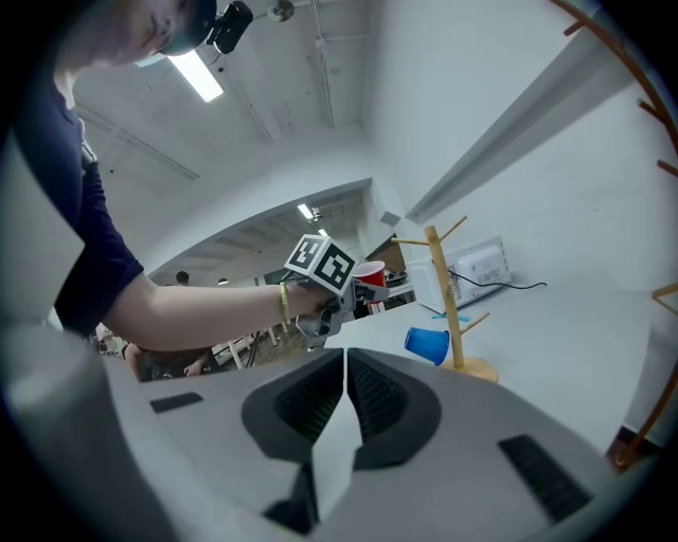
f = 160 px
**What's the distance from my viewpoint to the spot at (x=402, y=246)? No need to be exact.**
210cm.

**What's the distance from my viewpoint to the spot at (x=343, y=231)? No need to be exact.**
574cm.

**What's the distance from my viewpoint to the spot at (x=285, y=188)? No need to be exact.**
195cm.

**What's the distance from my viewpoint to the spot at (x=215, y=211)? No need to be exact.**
196cm.

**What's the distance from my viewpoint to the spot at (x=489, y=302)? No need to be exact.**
54cm.

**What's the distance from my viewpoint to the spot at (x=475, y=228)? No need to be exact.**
92cm.

